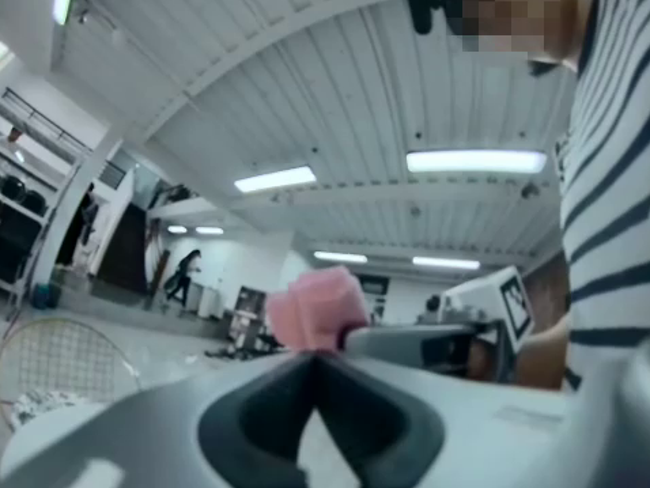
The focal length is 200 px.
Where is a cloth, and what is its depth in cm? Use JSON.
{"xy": [317, 309], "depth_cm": 14.0}
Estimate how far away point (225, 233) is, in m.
5.463
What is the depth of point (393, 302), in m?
4.628
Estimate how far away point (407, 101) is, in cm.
142.1
